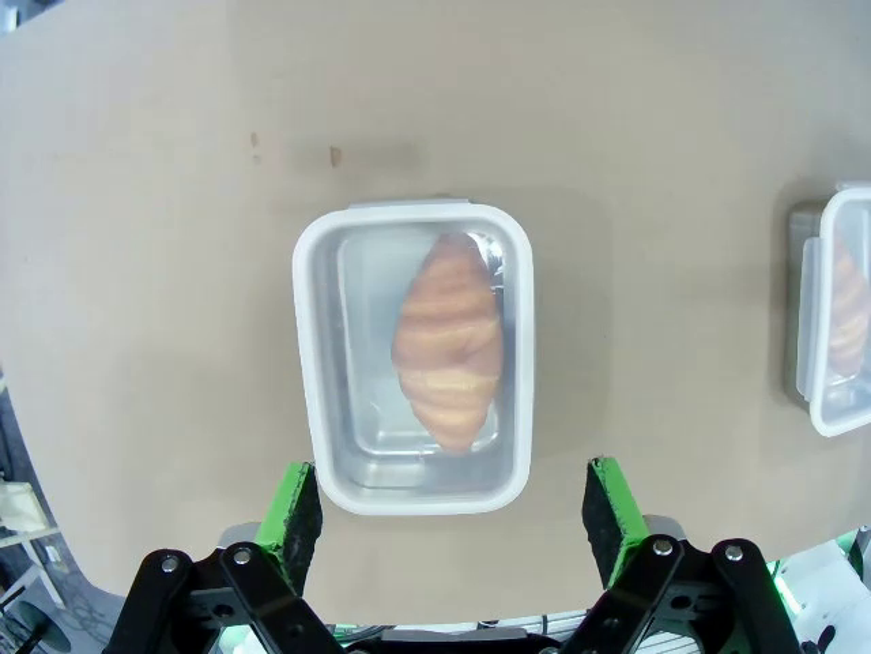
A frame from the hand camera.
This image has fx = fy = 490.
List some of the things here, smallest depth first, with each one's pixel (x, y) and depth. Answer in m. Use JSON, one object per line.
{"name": "brown croissant", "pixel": [851, 299], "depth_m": 0.280}
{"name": "brown croissant", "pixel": [447, 353], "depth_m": 0.293}
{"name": "clear plastic container", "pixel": [829, 364], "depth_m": 0.315}
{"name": "clear plastic container", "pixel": [354, 269], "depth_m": 0.323}

